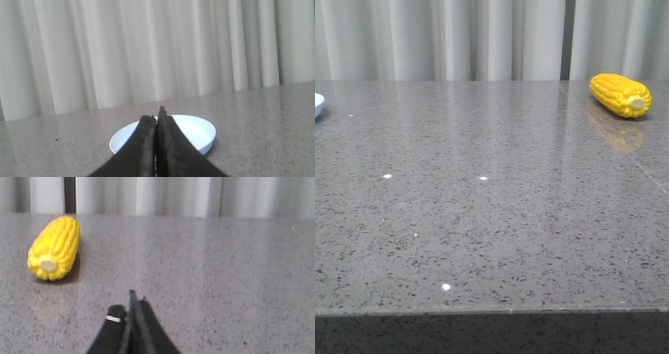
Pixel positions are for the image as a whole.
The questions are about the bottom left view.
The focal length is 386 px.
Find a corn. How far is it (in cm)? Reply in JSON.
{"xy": [54, 248], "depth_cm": 42.8}
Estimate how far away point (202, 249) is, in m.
0.548
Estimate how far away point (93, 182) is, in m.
0.711
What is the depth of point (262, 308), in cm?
38.4
